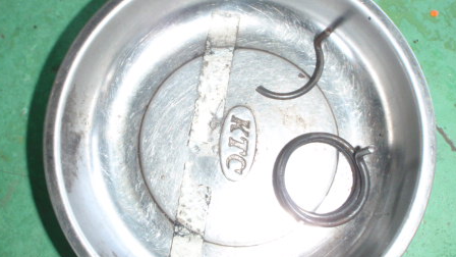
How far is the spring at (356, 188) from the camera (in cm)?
22.3
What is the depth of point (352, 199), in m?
0.217
